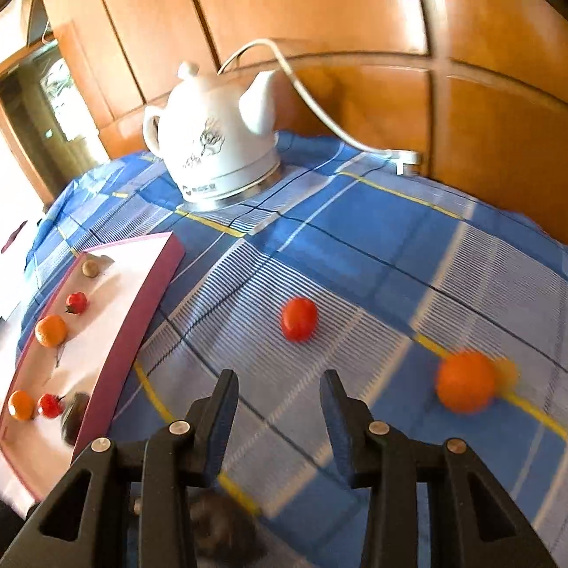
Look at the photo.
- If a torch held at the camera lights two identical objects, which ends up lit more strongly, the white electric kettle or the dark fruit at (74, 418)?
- The dark fruit.
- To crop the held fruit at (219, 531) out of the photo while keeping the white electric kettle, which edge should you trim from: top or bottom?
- Bottom.
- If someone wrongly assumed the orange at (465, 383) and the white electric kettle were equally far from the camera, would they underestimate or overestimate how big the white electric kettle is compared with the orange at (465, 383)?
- Underestimate.
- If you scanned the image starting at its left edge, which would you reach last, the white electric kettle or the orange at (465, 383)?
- The orange.
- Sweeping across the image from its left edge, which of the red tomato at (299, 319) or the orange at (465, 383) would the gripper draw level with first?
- The red tomato.
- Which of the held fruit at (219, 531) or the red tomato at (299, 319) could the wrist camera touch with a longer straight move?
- The red tomato.
